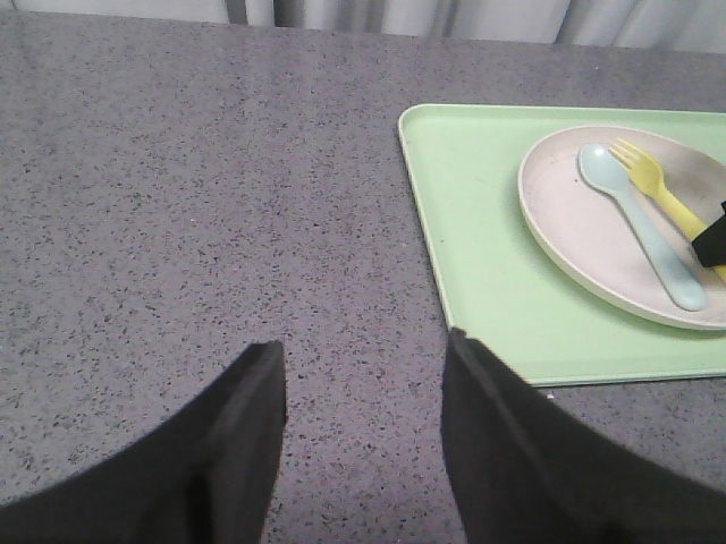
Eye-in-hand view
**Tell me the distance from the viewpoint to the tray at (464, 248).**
39.1 centimetres or so.

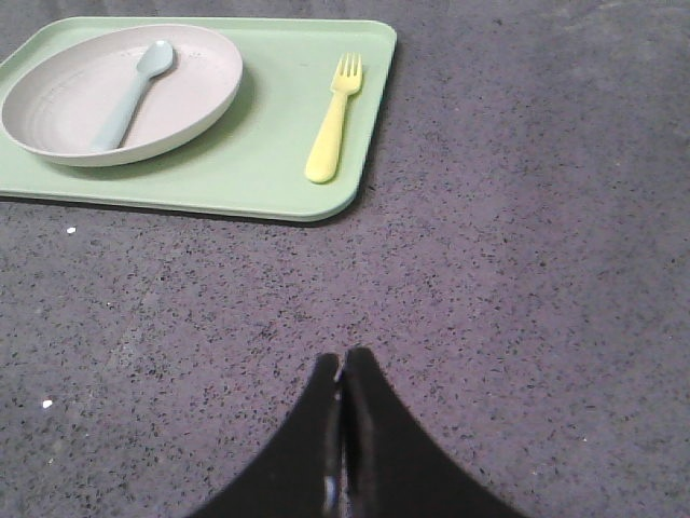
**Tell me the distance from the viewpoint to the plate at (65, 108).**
46.1 centimetres or so.

